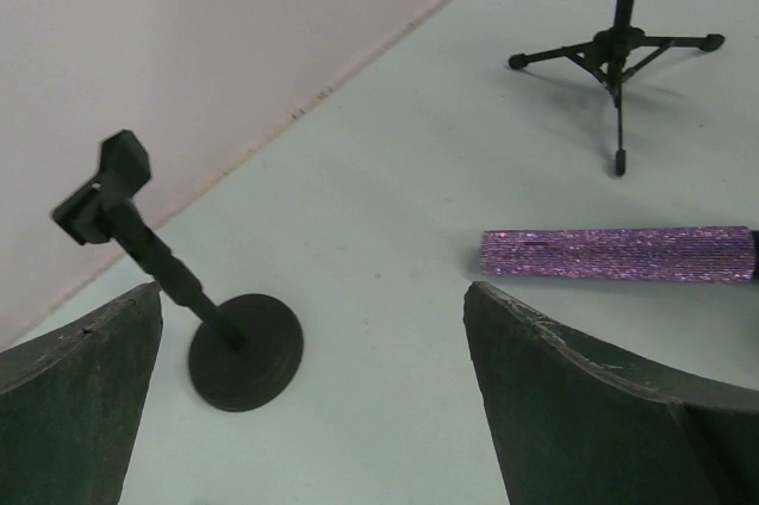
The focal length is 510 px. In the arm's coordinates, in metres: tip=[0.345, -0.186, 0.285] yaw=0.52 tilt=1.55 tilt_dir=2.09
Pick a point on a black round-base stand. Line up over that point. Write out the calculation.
Black round-base stand: at (238, 378)
Where the gripper would land: (440, 496)
Error right in the picture ~ -0.154 m
Error up in the picture ~ 0.101 m
Picture right, in the arm's axes = (cos(yaw), sin(yaw)) = (cos(0.52), sin(0.52)) = (0.868, 0.497)
Picture up, in the arm's axes = (-sin(yaw), cos(yaw)) = (-0.497, 0.868)
Move = error right * picture right + error up * picture up = -0.154 * (0.868, 0.497) + 0.101 * (-0.497, 0.868) = (-0.184, 0.011) m
New position = tip + move = (0.345, -0.186) + (-0.184, 0.011) = (0.161, -0.175) m
Length of the move = sqrt((-0.184)**2 + 0.011**2) = 0.184 m
Already lined up (within 0.02 m)? 0.184 >= 0.02, so no
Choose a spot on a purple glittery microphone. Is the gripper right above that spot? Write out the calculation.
Purple glittery microphone: at (705, 254)
Where the gripper would land: (440, 496)
Error right in the picture ~ 0.212 m
Error up in the picture ~ 0.132 m
Picture right, in the arm's axes = (cos(yaw), sin(yaw)) = (cos(0.52), sin(0.52)) = (0.868, 0.497)
Picture up, in the arm's axes = (-sin(yaw), cos(yaw)) = (-0.497, 0.868)
Move = error right * picture right + error up * picture up = 0.212 * (0.868, 0.497) + 0.132 * (-0.497, 0.868) = (0.118, 0.220) m
New position = tip + move = (0.345, -0.186) + (0.118, 0.220) = (0.463, 0.034) m
Length of the move = sqrt(0.118**2 + 0.220**2) = 0.250 m
Lined up (within 0.02 m)? 0.250 >= 0.02, so no
